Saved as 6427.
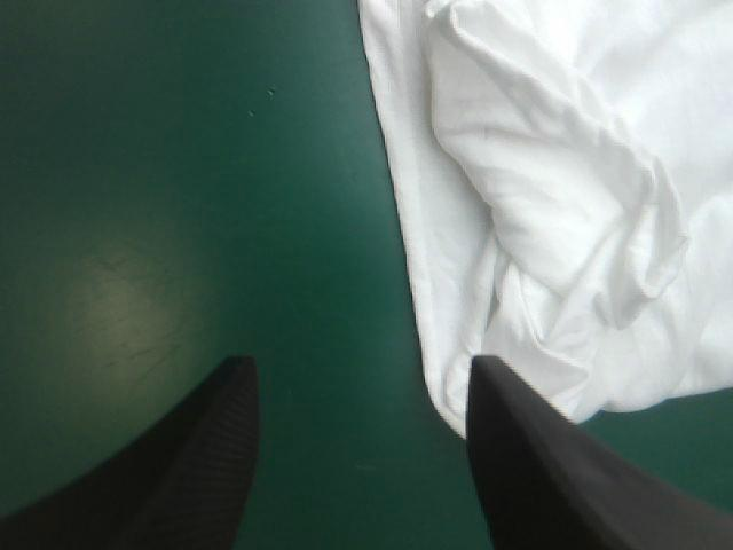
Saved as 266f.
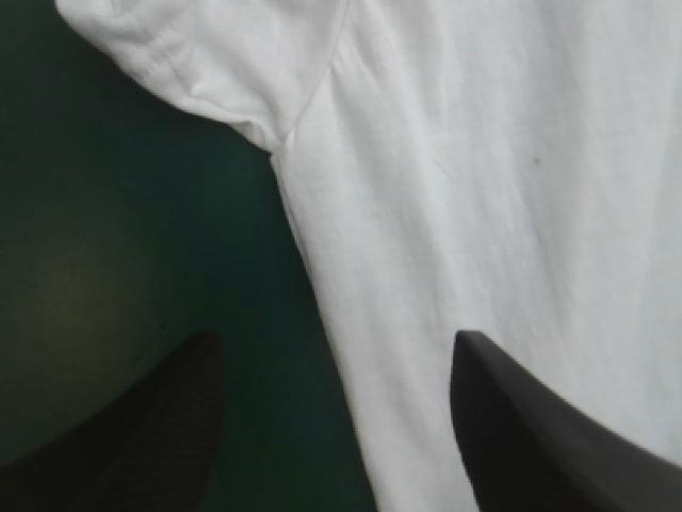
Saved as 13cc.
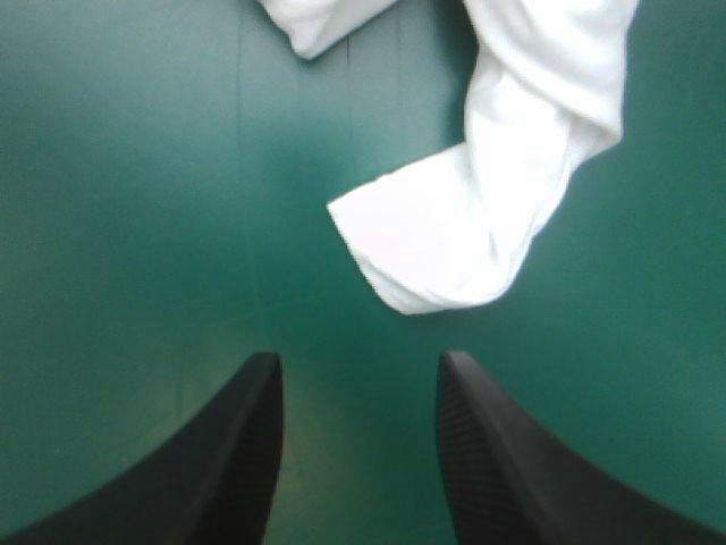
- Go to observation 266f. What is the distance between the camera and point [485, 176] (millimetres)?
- 189 millimetres
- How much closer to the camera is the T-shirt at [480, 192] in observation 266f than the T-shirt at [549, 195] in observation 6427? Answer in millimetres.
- 55 millimetres
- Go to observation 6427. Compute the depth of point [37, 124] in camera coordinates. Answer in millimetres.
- 268 millimetres
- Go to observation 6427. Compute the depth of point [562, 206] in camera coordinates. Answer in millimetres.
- 246 millimetres
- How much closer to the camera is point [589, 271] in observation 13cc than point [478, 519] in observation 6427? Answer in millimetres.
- 101 millimetres
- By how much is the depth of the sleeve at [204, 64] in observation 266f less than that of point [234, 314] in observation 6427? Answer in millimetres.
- 99 millimetres
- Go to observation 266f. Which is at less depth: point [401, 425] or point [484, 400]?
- Point [484, 400]
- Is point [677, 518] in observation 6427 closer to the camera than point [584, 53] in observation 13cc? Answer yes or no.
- Yes
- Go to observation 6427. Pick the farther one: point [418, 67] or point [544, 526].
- Point [418, 67]
